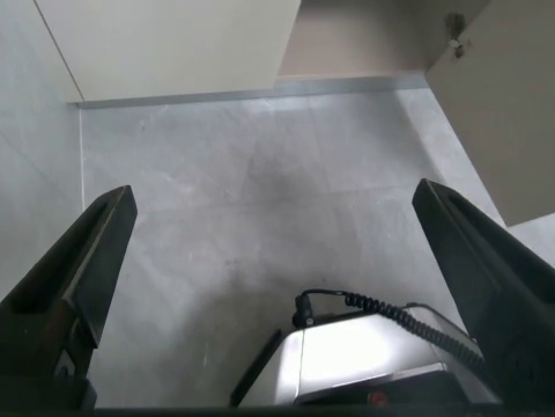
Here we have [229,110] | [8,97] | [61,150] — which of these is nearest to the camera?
[8,97]

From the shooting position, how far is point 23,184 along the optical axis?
0.481 meters

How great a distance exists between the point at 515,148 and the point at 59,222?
2.752 ft

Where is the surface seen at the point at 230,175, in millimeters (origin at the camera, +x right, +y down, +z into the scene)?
(-108, -75, 857)

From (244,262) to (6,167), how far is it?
481 mm

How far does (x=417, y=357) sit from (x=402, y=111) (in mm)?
655

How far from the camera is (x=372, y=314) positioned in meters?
0.567

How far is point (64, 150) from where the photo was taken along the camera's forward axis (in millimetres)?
674

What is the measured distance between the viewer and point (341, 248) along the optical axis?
867 millimetres

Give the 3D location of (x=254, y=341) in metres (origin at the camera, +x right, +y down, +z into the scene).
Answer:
(-0.047, 0.268, 0.761)

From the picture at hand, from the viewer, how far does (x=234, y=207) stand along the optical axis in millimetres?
836

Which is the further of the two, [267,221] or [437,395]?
[267,221]

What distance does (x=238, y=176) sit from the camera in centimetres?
86.2

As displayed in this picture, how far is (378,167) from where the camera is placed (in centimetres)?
95.2

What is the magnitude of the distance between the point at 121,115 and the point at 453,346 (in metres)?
0.788

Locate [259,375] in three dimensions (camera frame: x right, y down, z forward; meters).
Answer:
(-0.027, 0.241, 0.541)

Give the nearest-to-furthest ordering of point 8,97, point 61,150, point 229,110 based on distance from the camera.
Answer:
1. point 8,97
2. point 61,150
3. point 229,110

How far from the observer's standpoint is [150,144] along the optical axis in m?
0.832

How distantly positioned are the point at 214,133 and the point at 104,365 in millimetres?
538

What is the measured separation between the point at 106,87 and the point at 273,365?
1.903 ft

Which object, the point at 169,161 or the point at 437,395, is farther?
the point at 169,161

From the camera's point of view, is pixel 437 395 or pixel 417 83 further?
pixel 417 83

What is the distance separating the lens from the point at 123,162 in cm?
80.5
